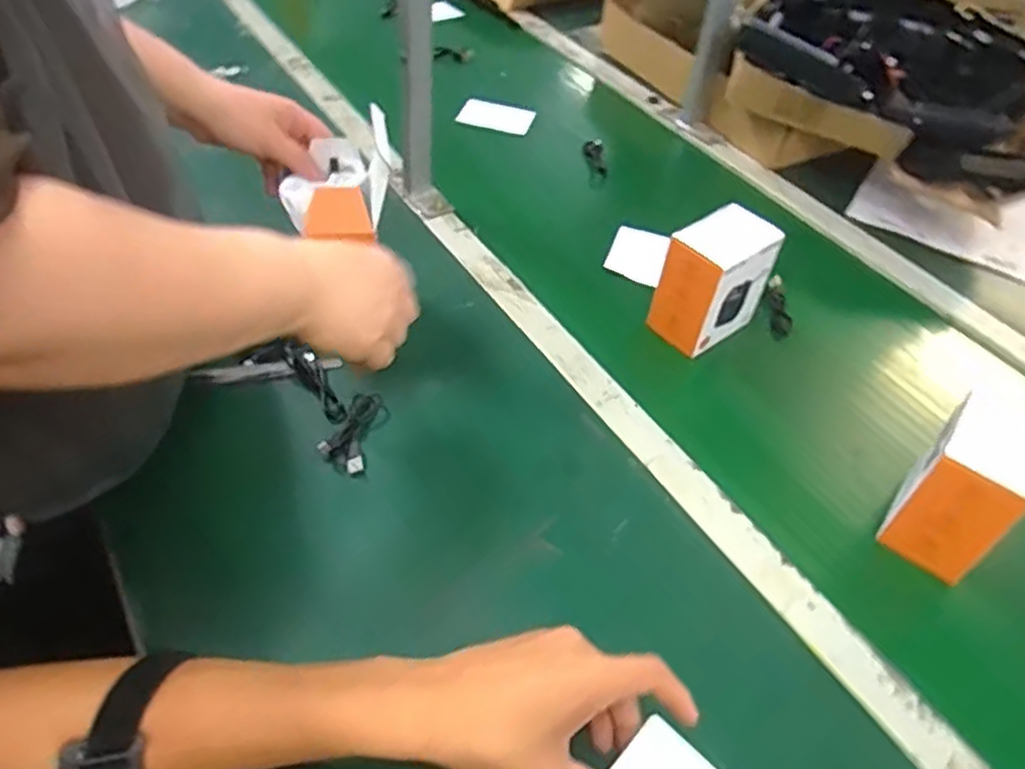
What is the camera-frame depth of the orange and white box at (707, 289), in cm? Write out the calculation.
Edges: (741, 205), (680, 352)
Actual size across the view ≈ 15.7 cm
Apparent size = √((741 - 680)² + (352 - 205)²) = 159 px
Focal length ≈ 740 px
Distance from the camera = focal length × actual size / apparent size = 740 × 15.7 / 159 = 73.1 cm
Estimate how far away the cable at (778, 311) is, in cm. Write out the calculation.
Edges: (774, 275), (783, 339)
Actual size across the view ≈ 7.0 cm
Apparent size = √((783 - 774)² + (339 - 275)²) = 65 px
Distance from the camera = focal length × actual size / apparent size = 740 × 7.0 / 65 = 79.7 cm
